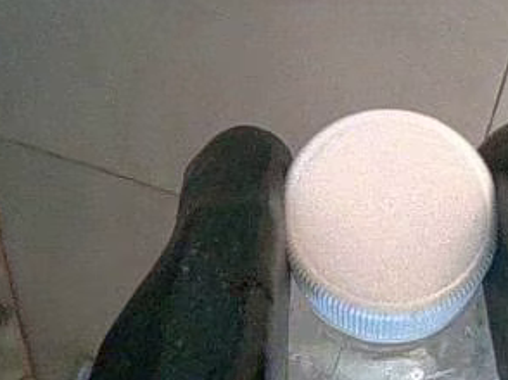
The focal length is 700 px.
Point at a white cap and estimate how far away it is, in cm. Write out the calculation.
Pixel: (389, 196)
Endpoints: (390, 111), (390, 342)
Span in pixels = 342 - 111 = 231 px
Actual span ≈ 3.0 cm
Depth = focal length * actual span / span in pixels = 700 * 3.0 / 231 = 9.1 cm
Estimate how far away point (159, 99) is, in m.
0.68
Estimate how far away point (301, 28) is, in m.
0.63
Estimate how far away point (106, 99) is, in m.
0.70
